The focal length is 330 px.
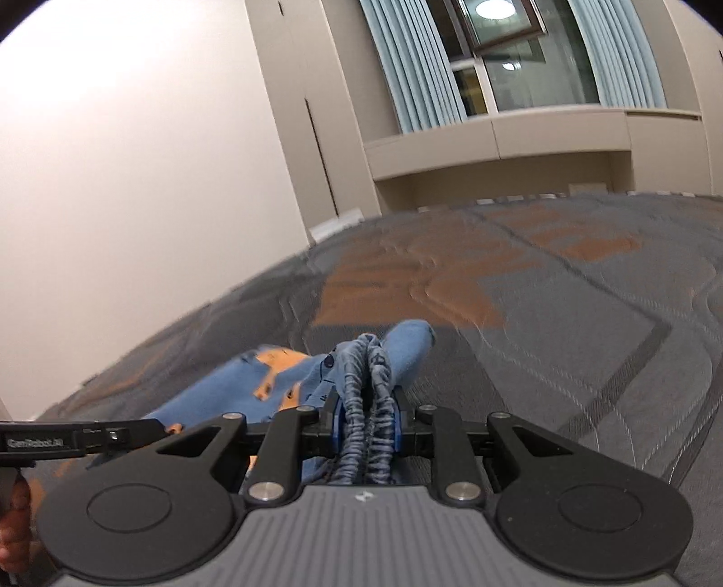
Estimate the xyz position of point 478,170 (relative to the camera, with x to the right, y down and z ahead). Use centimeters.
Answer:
(65.2, -82.8, 175.9)

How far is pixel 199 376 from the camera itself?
1.269ft

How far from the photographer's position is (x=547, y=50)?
1534mm

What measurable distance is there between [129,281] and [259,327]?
3.792 feet

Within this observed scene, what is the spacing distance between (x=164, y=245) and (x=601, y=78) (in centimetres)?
251.3

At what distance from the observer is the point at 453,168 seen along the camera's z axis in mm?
1832

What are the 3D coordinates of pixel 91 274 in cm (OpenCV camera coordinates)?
(-116.0, -15.8, 105.3)

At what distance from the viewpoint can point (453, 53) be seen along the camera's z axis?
1.752 meters

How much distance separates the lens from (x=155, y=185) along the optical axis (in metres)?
1.269

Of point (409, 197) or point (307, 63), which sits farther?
point (409, 197)

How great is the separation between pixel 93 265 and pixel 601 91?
2718 millimetres

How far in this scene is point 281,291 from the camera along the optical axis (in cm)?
63.6

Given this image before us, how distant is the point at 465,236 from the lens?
0.690m

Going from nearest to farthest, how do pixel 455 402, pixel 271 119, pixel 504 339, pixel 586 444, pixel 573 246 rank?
pixel 586 444 < pixel 455 402 < pixel 504 339 < pixel 573 246 < pixel 271 119

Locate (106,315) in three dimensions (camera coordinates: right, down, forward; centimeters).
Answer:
(-111.5, 1.5, 112.2)

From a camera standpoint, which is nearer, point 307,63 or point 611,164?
point 611,164

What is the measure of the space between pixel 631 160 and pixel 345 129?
1.517m

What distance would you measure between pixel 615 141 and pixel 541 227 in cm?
106.1

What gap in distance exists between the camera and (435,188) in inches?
76.59

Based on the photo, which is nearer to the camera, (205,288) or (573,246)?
(573,246)

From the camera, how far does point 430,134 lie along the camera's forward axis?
4.903ft

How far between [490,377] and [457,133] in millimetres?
1537

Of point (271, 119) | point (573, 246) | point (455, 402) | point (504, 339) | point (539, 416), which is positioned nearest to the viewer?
point (539, 416)
